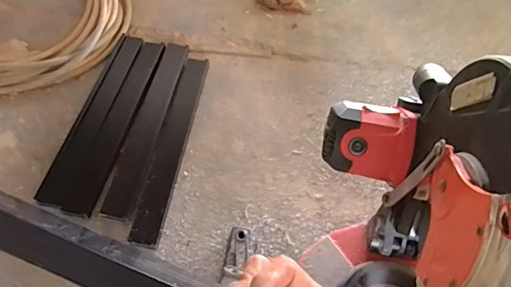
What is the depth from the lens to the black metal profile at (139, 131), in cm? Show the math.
Edges: (174, 44), (114, 217)
Real size across the line of sight ≈ 33.1 cm
Size in the image = √((174 − 114)² + (217 − 44)²) = 183 px
Focal length ≈ 450 px
Distance from the camera = focal length × real size ÷ size in the image = 450 × 33.1 ÷ 183 = 81.4 cm
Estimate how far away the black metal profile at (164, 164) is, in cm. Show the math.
Edges: (195, 59), (142, 244)
Real size across the line of sight ≈ 34.7 cm
Size in the image = √((195 − 142)² + (244 − 59)²) = 192 px
Distance from the camera = focal length × real size ÷ size in the image = 450 × 34.7 ÷ 192 = 81.3 cm
